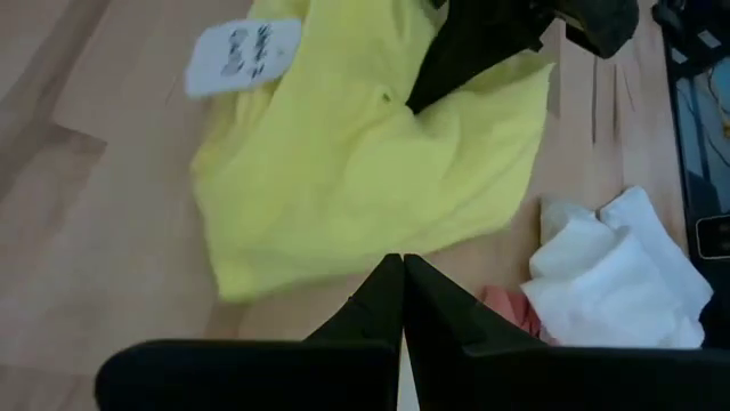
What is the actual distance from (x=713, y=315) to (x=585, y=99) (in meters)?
0.238

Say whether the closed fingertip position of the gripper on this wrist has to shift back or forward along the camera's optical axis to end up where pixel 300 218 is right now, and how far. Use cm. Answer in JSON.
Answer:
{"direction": "forward", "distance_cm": 5.1}

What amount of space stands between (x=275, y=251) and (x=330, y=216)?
0.093 feet

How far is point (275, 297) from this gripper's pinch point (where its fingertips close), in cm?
10.4

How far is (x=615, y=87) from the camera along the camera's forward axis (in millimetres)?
395

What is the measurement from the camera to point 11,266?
152 mm

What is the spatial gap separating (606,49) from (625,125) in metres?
0.275

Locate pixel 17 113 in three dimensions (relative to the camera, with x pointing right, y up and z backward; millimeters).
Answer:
(-159, 44, -166)

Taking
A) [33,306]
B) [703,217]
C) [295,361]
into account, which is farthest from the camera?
[703,217]

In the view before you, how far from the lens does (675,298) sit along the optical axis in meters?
0.226

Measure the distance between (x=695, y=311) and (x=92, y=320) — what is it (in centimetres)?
46.9

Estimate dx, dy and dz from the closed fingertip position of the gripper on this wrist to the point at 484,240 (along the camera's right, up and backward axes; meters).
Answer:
(0.072, -0.003, -0.152)

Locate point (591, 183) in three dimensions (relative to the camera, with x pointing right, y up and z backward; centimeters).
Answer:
(20.2, 2.4, -33.2)

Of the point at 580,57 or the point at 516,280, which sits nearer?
the point at 516,280

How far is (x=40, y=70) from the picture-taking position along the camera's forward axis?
0.574ft

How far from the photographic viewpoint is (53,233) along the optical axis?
0.160 metres

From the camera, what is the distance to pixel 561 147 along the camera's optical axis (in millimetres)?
327

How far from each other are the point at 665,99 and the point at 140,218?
54.6 cm

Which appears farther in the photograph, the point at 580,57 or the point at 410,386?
the point at 580,57

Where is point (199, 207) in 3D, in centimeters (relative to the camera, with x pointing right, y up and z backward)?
(-8.6, 0.1, -18.8)

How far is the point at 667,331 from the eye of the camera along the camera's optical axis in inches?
8.75

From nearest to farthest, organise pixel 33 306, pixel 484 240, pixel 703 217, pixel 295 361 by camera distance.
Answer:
pixel 295 361 → pixel 33 306 → pixel 484 240 → pixel 703 217

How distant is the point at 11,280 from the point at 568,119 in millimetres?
403

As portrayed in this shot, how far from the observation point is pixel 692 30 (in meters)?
0.586

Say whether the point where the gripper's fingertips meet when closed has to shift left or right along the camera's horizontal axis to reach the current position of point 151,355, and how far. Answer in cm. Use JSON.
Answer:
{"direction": "left", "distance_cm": 3.0}

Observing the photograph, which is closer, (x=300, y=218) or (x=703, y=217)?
(x=300, y=218)

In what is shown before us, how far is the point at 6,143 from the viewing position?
0.532ft
